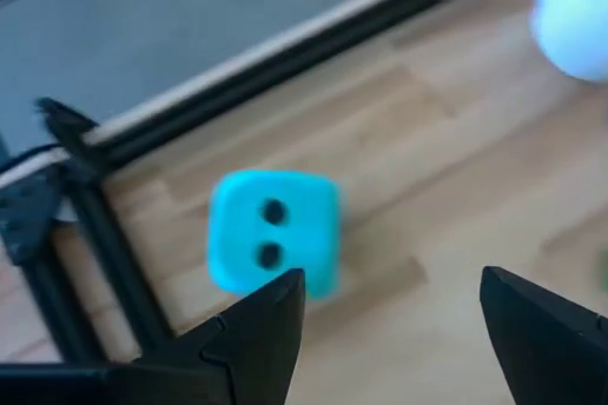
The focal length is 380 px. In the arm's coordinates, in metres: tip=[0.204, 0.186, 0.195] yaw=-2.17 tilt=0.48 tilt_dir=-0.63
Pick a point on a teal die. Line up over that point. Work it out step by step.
Teal die: pixel (270, 230)
Going straight down, the gripper lands at: (371, 270)
Offset right in the picture: about -0.065 m
Offset up in the picture: about 0.027 m
Picture right, in the arm's axes = (cos(yaw), sin(yaw)) = (cos(-2.17), sin(-2.17)) = (-0.564, -0.826)
Picture up, in the arm's axes = (-sin(yaw), cos(yaw)) = (0.826, -0.564)
Move = offset right * picture right + offset up * picture up = -0.065 * (-0.564, -0.826) + 0.027 * (0.826, -0.564) = (0.059, 0.038) m
Target = tip + move = (0.204, 0.186) + (0.059, 0.038) = (0.263, 0.224) m
Length of the move = sqrt(0.059^2 + 0.038^2) = 0.070 m
Lined up already (within 0.02 m)? 0.070 >= 0.02, so no
